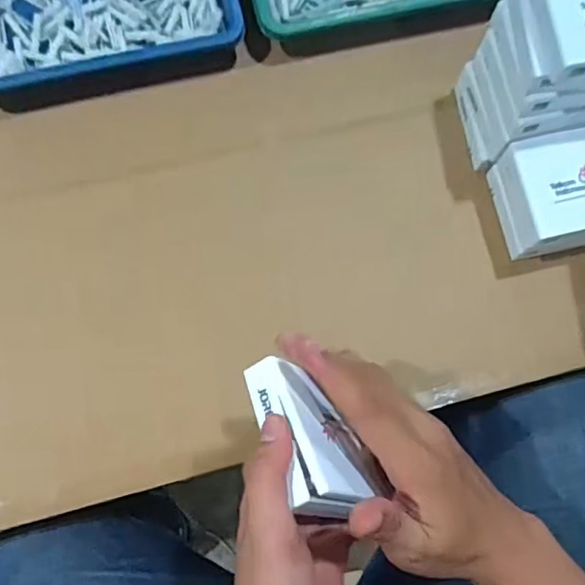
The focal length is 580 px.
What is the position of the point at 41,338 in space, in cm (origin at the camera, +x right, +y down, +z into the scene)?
(-22.7, 4.7, 54.9)

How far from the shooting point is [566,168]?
1.583ft

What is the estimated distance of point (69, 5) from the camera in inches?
22.17

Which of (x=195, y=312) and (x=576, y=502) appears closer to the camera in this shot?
(x=576, y=502)

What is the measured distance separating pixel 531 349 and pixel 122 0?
563mm

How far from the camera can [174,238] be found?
619mm

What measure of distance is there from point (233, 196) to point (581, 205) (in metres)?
0.329

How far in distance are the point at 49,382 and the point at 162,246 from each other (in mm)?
173

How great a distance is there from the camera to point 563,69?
0.416 meters

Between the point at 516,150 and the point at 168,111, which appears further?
the point at 168,111

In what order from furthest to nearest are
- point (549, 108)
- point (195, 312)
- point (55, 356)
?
point (195, 312) > point (55, 356) > point (549, 108)

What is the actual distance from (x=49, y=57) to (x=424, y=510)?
0.491 metres

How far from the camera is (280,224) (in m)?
0.634

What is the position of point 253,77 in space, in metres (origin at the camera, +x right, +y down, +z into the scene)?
(-0.033, -0.191, 0.585)

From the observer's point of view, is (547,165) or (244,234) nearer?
(547,165)

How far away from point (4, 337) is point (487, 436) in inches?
17.50

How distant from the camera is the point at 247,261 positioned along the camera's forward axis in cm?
63.7

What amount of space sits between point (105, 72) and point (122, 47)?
0.088 feet

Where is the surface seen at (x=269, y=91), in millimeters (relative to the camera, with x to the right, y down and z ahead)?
(-18, -181, 591)

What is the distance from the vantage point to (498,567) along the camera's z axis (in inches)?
12.10

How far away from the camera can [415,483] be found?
0.290 meters

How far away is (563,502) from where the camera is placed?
1.467ft

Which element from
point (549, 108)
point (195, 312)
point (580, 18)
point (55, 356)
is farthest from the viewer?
point (195, 312)
